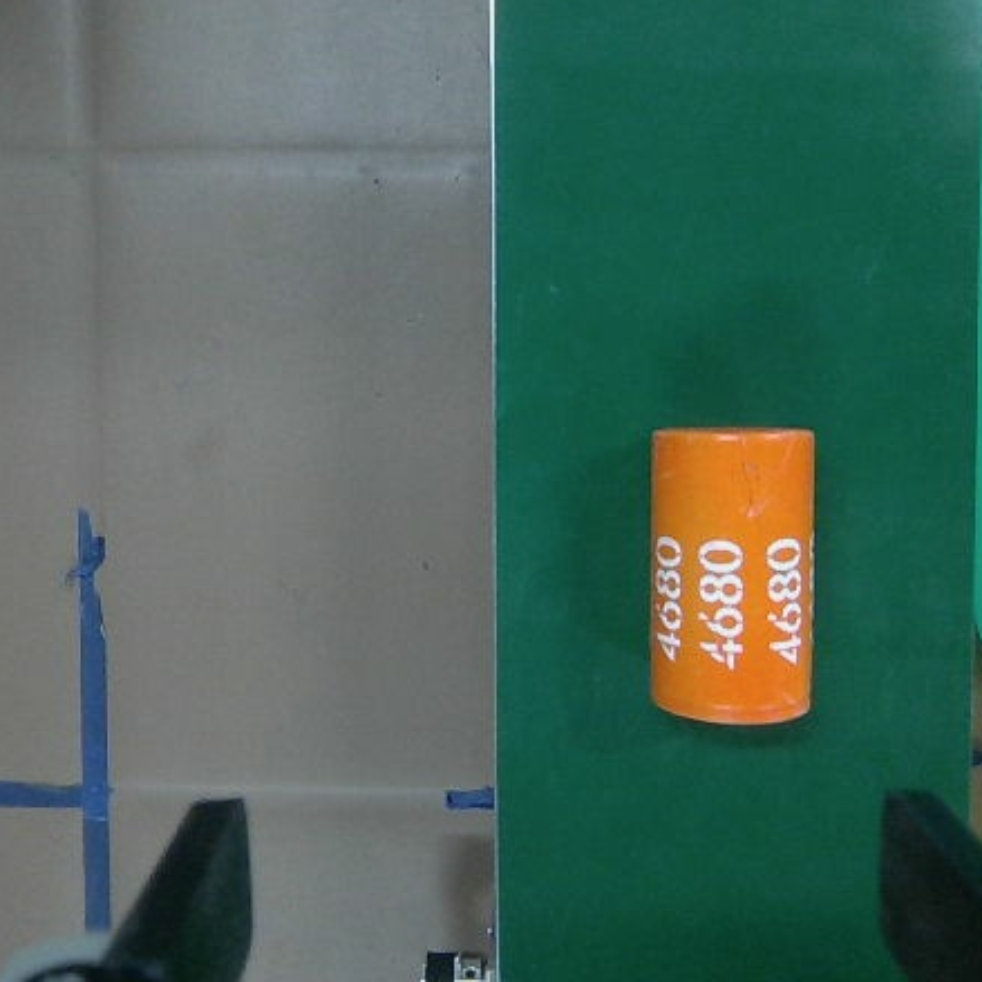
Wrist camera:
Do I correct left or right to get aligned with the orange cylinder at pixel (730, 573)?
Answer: Right
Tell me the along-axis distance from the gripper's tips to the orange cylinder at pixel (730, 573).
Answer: Roughly 12.9 cm
